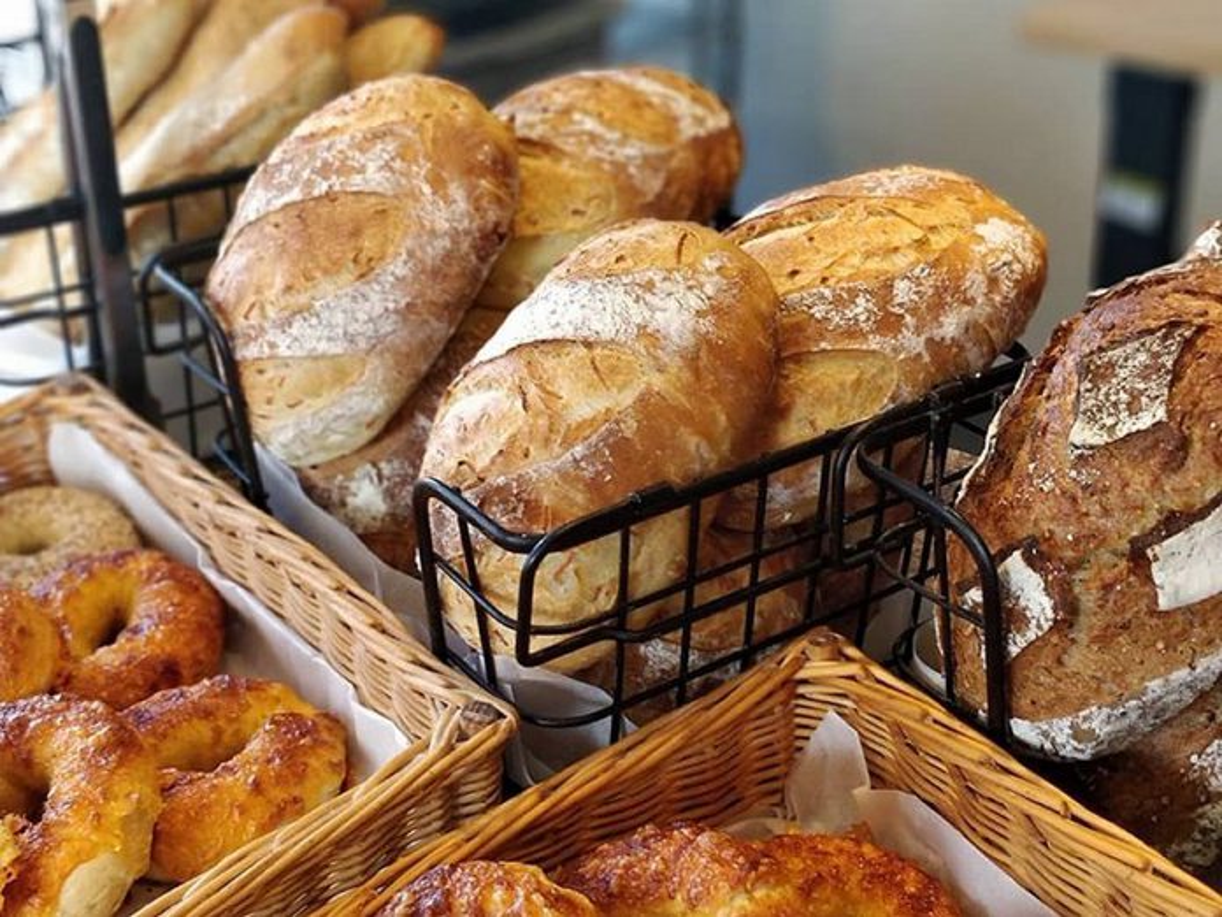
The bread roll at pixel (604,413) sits 1.086 m from the camera.
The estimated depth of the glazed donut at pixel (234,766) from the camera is 1.119 m.
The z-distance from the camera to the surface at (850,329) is 1.158 m.
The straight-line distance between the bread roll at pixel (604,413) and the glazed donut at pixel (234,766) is 0.252 m.
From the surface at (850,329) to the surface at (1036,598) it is 0.193 m.
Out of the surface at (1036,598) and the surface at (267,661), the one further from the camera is the surface at (267,661).
